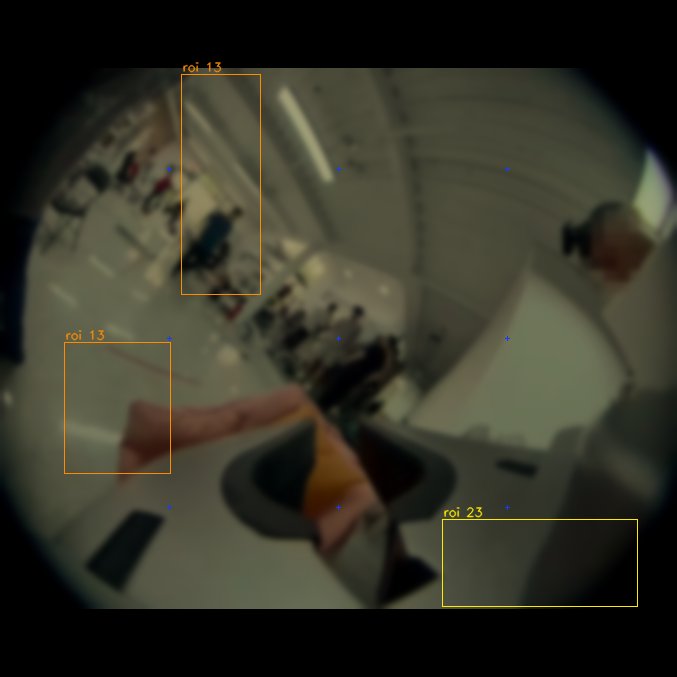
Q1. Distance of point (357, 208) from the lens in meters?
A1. 2.05m

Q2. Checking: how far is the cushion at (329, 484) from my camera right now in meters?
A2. 0.42m

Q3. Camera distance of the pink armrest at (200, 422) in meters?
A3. 0.43m

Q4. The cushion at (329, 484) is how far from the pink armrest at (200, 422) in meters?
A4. 0.50m

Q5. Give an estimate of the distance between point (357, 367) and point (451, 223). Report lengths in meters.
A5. 2.13m

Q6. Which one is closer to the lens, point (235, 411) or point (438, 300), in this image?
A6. point (235, 411)

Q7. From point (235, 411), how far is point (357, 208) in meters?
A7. 2.84m

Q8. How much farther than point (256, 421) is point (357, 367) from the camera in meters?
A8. 1.70m

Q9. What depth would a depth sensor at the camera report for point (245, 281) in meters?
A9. 3.36m

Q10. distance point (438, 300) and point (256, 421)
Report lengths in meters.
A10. 2.76m

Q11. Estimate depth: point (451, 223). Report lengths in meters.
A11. 1.24m

